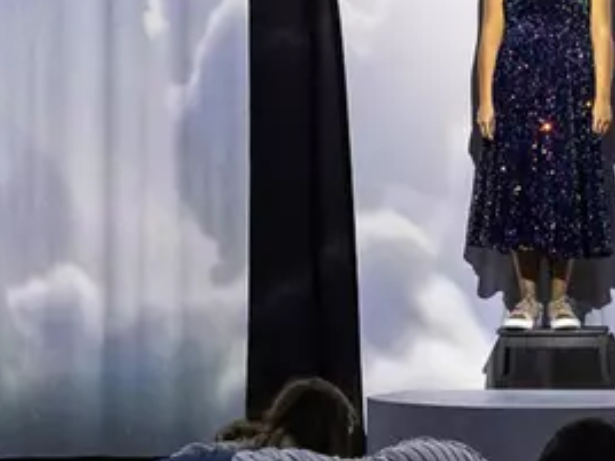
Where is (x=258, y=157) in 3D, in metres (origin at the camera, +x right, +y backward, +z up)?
(-0.13, -5.39, 0.20)

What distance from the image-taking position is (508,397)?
4491 mm

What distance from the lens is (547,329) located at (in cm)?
499

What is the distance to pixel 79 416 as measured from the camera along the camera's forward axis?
549 centimetres

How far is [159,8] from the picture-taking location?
17.9 ft

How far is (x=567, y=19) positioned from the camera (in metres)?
5.06

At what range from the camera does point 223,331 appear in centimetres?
544

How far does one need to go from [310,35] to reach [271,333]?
84cm

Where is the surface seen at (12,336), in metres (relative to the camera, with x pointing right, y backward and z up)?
(-0.81, -5.48, -0.29)

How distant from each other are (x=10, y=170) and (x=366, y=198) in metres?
0.99

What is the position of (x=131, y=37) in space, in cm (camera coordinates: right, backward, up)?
(-48, -546, 54)

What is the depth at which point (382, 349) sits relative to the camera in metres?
5.56

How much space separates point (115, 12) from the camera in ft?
17.9

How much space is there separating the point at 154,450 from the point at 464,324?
95cm

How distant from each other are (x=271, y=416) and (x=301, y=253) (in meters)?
2.24

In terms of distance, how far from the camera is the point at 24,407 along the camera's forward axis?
5.49m
